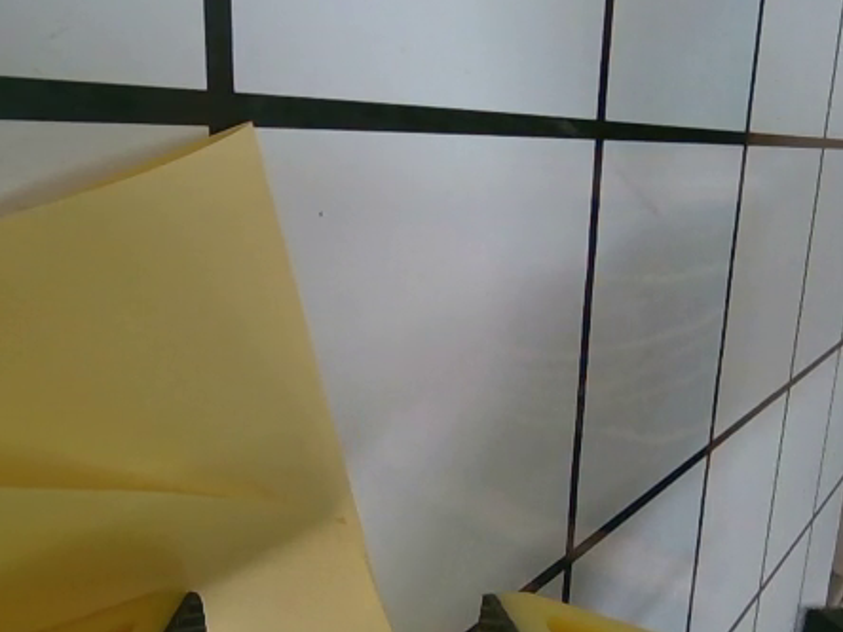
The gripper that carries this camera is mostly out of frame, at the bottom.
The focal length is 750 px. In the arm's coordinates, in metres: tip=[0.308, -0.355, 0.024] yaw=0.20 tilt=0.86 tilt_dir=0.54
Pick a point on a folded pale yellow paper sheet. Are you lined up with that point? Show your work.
Folded pale yellow paper sheet: pixel (12, 386)
Going straight down, the gripper lands at: (259, 583)
Error right in the image: about -0.031 m
Error up in the image: about 0.034 m
Image right, in the arm's axes = (cos(yaw), sin(yaw)) = (cos(0.20), sin(0.20)) = (0.980, 0.199)
Image up, in the arm's axes = (-sin(yaw), cos(yaw)) = (-0.199, 0.980)
Move = error right * image right + error up * image up = -0.031 * (0.980, 0.199) + 0.034 * (-0.199, 0.980) = (-0.037, 0.027) m
Goal = tip + move = (0.308, -0.355) + (-0.037, 0.027) = (0.271, -0.328) m
Distance to move = sqrt((-0.037)^2 + 0.027^2) = 0.046 m
Lined up (within 0.02 m)? 0.046 >= 0.02, so no
